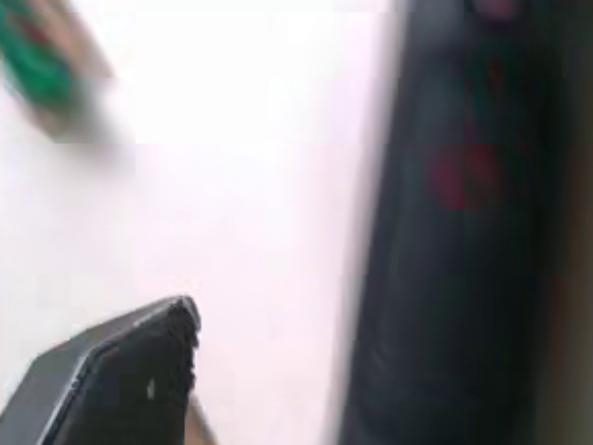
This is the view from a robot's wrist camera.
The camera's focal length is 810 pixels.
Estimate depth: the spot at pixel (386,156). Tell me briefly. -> I'd say 12.6 centimetres.
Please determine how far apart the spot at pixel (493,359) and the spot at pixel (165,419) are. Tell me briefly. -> Close to 4.9 centimetres.
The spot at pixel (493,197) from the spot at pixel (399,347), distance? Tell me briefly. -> Estimated: 2.6 centimetres.
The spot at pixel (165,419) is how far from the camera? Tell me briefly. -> That's 9.4 centimetres.
